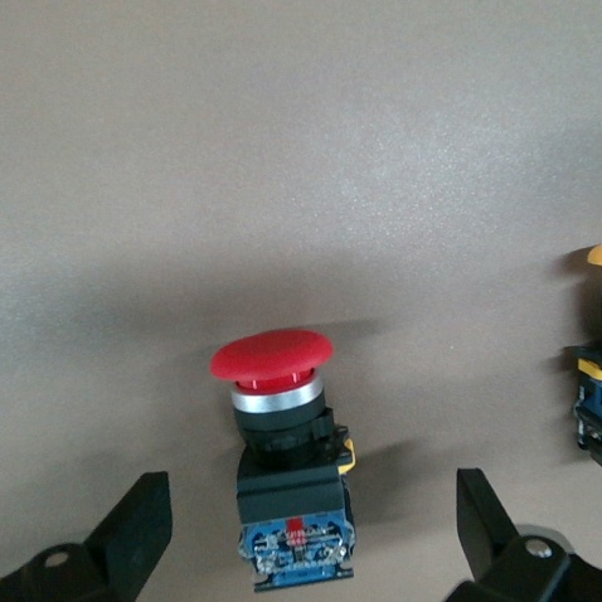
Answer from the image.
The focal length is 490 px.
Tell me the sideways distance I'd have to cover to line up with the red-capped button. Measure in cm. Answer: Left: 1.1cm
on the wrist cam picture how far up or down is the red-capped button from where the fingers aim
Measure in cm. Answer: Up: 4.4cm
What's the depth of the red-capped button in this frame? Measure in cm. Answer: Roughly 14.5cm
